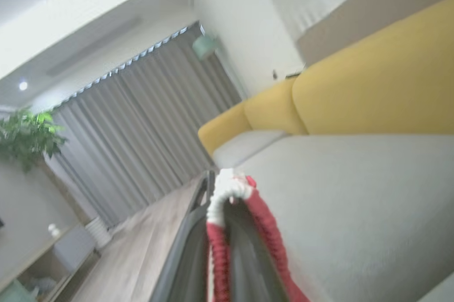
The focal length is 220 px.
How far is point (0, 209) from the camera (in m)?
2.047
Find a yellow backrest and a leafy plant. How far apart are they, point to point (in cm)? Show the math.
Yellow backrest: pixel (410, 82), depth: about 68.6 cm
Leafy plant: pixel (30, 140), depth: about 238.5 cm
Difference across the image: about 274.7 cm
Depth difference = 238.5 - 68.6 = 169.9 cm
Distance = sqrt(difference across the image^2 + depth difference^2) = sqrt(274.7^2 + 169.9^2) = 323.0 cm
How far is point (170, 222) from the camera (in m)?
2.315
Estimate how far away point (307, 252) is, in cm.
54.9
